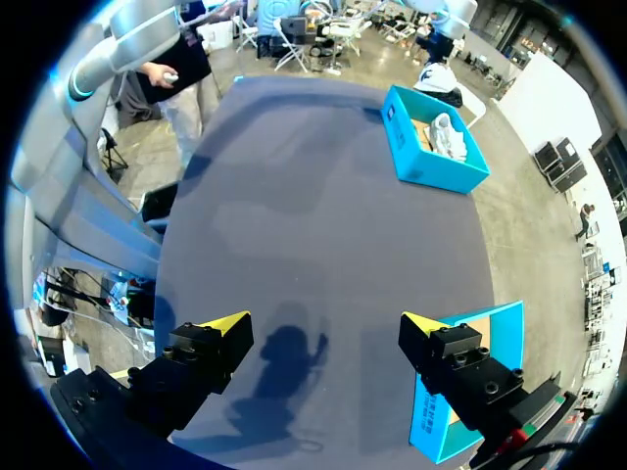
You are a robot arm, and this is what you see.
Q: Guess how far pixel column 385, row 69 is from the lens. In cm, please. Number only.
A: 250.5
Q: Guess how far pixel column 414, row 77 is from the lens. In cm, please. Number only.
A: 259.9
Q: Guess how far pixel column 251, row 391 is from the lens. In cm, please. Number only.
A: 33.6
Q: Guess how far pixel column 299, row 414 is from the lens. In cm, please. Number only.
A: 33.2
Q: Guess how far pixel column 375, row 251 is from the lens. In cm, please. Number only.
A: 48.9
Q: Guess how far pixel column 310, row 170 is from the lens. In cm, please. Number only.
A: 53.9
